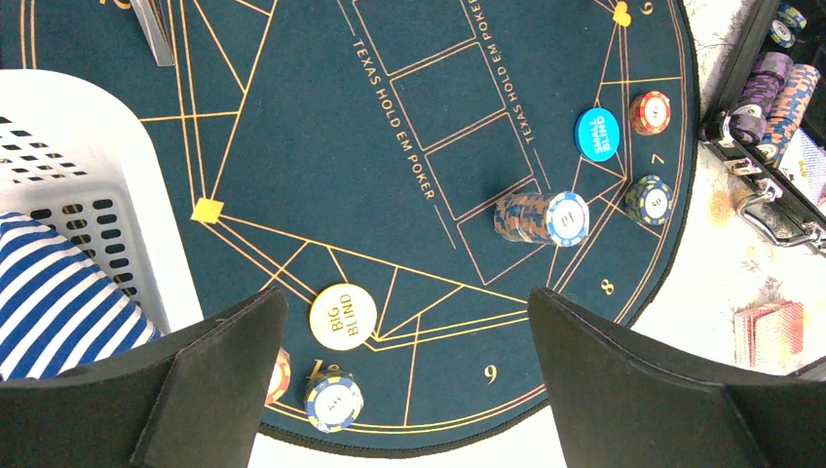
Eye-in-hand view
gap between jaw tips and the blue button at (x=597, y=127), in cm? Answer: around 32.3 centimetres
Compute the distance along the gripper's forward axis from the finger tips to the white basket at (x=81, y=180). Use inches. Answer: around 4.0 inches
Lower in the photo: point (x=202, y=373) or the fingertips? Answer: point (x=202, y=373)
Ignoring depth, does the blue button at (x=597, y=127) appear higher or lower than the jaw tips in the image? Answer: higher
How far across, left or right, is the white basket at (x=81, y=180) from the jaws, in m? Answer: 0.196 metres left
